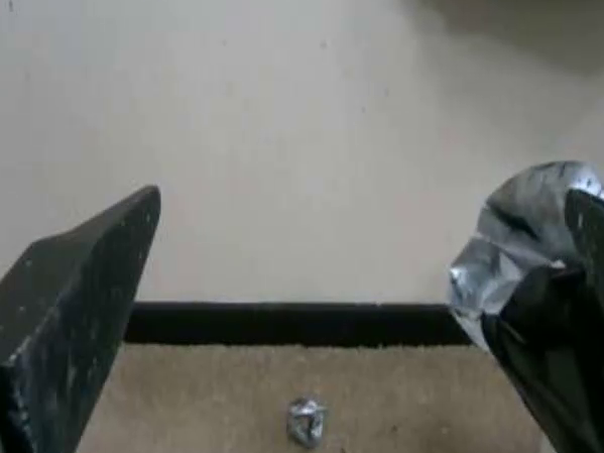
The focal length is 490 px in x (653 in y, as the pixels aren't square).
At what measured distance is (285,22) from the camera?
53.4 cm

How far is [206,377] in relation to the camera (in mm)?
678

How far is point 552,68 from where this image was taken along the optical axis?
1.832ft

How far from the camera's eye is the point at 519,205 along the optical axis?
356mm

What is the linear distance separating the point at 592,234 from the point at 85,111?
567 mm

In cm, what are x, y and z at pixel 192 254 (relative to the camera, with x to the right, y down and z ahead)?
(-14.3, 2.8, 66.1)

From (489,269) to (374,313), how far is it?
0.342 metres

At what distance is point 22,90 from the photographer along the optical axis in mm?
562

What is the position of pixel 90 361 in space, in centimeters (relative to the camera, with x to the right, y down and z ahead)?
(-3.7, 1.8, 8.9)

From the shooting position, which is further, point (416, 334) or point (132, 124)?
point (416, 334)

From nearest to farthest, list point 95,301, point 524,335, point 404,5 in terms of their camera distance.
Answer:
point 95,301, point 524,335, point 404,5

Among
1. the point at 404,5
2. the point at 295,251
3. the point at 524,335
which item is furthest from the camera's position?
the point at 295,251

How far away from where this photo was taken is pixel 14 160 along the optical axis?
1.963 ft

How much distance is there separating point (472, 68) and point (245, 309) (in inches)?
14.96

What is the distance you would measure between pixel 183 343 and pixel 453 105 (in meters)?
0.438

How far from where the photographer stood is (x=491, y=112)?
0.582 m

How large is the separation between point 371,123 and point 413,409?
0.939 ft

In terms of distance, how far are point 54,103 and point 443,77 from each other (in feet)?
1.458

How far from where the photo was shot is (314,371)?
688mm

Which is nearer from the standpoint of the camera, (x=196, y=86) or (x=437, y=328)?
(x=196, y=86)

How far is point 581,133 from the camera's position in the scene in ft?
1.942

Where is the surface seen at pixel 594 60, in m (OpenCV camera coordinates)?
(0.339, -0.144, 0.554)

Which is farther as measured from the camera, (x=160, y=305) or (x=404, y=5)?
(x=160, y=305)
